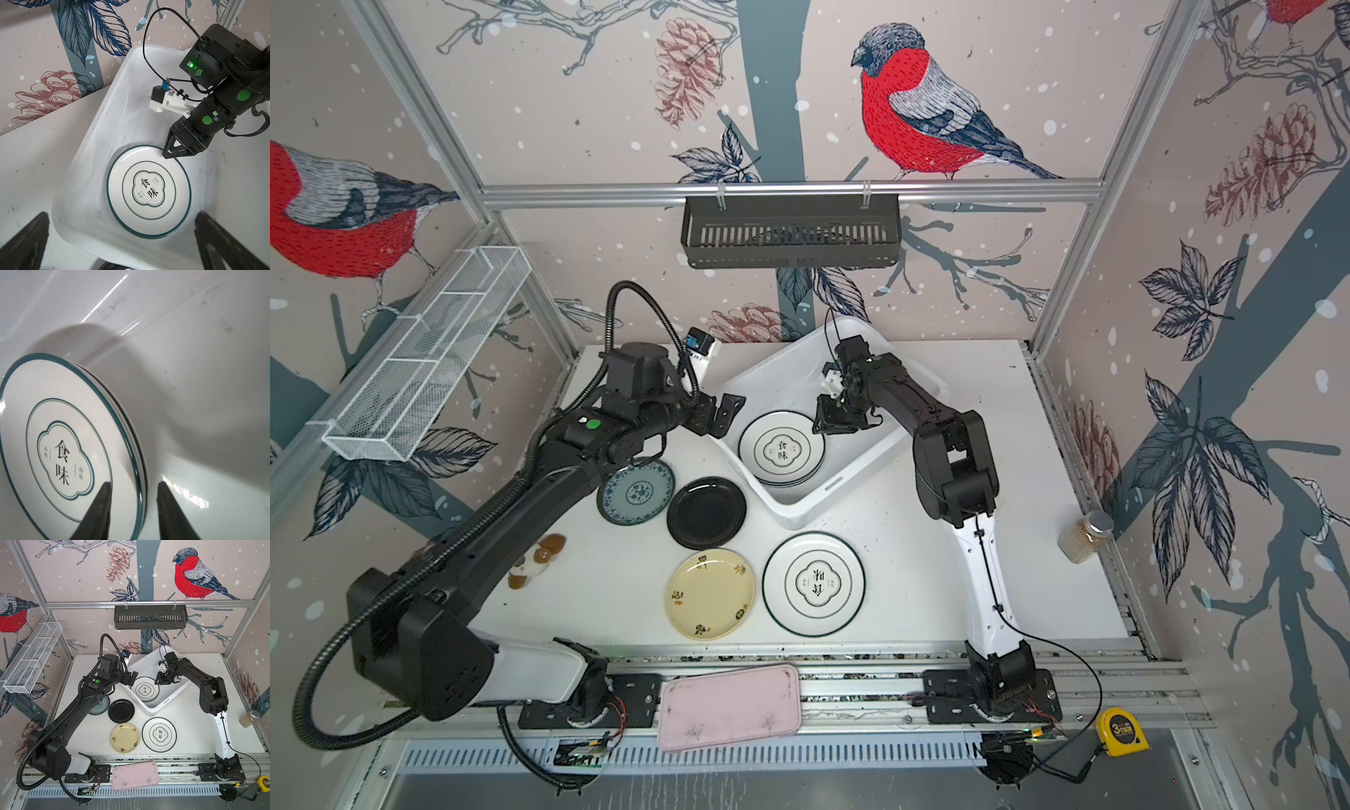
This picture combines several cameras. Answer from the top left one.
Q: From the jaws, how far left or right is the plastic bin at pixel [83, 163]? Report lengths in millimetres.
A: Best guess: 57 mm to the left.
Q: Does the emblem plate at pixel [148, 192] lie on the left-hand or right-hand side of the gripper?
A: That's right.
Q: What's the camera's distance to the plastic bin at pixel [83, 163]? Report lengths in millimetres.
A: About 245 mm from the camera.
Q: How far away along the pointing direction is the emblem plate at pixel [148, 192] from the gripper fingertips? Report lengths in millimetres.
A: Roughly 183 mm.
